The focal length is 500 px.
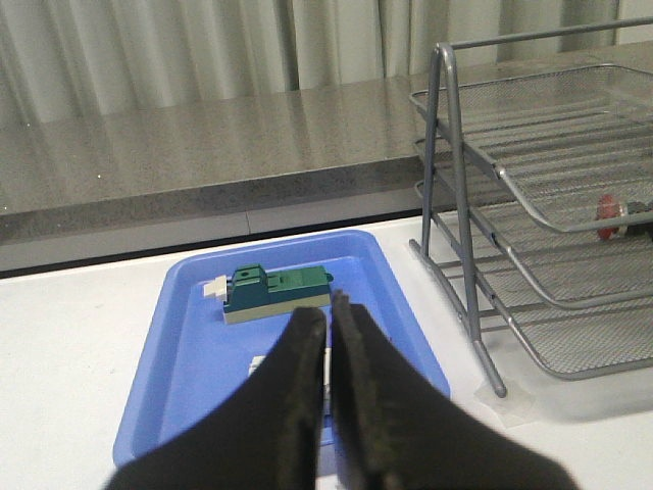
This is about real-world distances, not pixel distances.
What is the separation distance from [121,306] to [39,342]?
3.67 inches

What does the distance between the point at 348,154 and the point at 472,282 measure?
1.133 ft

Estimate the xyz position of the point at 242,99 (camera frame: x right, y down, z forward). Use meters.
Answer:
(-0.202, -0.292, 1.194)

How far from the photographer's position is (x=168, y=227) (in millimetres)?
720

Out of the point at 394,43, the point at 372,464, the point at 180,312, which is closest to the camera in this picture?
the point at 372,464

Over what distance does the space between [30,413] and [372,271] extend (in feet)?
1.220

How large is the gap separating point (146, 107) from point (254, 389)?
49.90 inches

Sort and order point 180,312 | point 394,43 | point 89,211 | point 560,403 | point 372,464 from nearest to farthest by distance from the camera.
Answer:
point 372,464
point 560,403
point 180,312
point 89,211
point 394,43

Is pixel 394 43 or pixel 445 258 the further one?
pixel 394 43

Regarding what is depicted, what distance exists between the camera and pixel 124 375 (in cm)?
50.3

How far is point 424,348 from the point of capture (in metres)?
0.441

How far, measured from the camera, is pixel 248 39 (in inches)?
46.29

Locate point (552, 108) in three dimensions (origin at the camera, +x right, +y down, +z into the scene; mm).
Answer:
(278, -140, 624)

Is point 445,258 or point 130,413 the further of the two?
point 445,258

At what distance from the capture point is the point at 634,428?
0.380 m

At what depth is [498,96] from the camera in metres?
0.642

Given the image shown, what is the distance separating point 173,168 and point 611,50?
3.322ft

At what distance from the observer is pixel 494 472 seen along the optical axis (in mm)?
60

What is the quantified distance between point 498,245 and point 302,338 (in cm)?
32.8

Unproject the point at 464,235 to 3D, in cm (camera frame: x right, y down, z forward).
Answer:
(12.2, 1.2, 44.6)

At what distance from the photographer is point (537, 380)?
437mm

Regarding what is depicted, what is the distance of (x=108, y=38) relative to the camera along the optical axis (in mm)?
1155

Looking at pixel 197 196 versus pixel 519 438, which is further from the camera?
pixel 197 196
